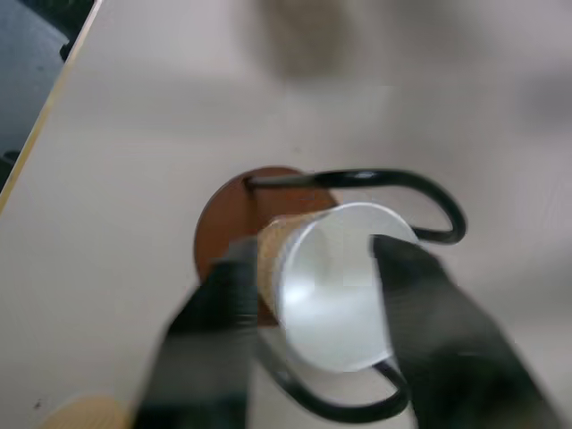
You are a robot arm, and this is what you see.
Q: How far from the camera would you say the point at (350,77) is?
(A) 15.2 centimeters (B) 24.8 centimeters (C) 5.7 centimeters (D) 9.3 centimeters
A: B
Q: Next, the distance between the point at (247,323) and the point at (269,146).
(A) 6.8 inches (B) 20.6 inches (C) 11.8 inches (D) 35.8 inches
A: A
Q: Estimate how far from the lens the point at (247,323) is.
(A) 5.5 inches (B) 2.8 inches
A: B
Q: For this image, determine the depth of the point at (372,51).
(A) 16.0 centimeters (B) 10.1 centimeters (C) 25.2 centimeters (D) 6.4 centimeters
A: C
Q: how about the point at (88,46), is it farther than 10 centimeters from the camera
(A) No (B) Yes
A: B
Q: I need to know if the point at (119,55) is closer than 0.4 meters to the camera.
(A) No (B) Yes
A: B
